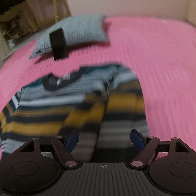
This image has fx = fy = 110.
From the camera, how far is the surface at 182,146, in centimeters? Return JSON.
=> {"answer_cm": 6.4}
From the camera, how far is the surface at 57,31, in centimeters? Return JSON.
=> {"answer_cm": 39.7}
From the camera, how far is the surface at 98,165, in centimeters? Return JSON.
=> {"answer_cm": 5.4}
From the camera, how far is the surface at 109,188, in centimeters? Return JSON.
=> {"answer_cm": 3.7}
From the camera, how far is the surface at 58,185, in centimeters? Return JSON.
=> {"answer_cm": 3.8}
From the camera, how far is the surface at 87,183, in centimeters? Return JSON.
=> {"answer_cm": 4.1}
